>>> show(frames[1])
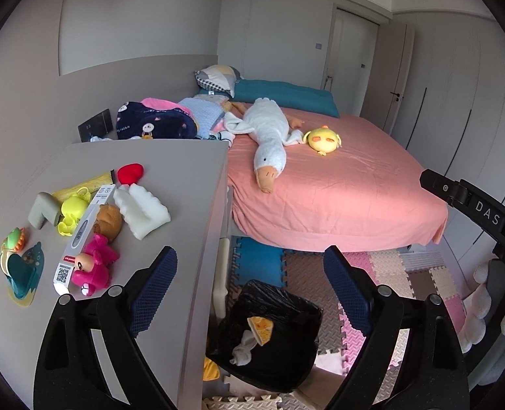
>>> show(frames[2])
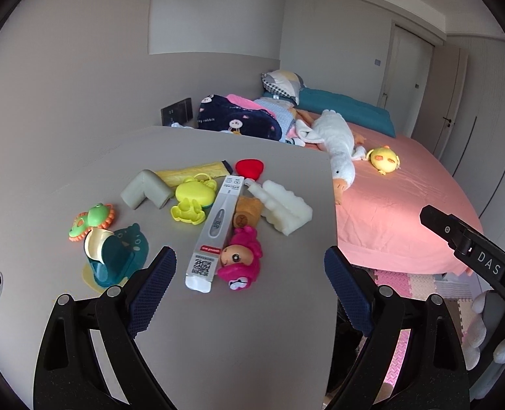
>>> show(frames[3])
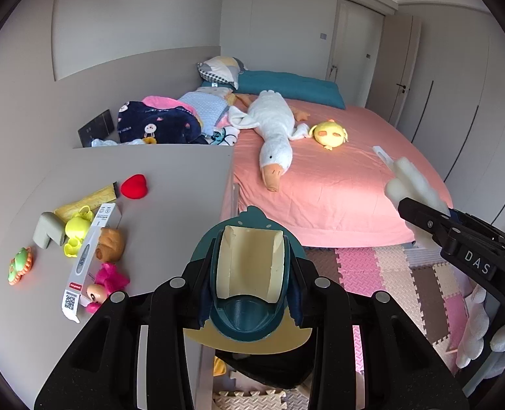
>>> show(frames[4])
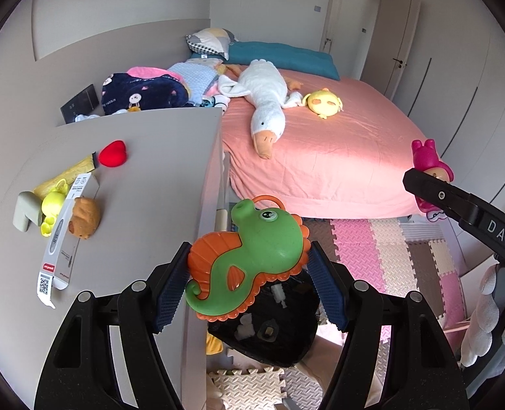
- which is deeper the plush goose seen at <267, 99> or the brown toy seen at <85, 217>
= plush goose
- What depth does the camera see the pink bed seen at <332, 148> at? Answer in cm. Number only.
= 80.5
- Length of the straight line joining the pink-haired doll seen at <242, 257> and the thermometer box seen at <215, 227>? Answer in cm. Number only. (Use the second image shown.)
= 5.3
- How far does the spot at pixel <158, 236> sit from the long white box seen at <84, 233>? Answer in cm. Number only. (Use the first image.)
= 9.7
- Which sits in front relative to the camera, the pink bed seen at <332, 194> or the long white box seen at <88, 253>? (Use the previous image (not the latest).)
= long white box
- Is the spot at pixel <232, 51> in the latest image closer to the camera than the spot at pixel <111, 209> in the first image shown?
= no
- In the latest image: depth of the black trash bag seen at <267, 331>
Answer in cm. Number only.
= 71.2
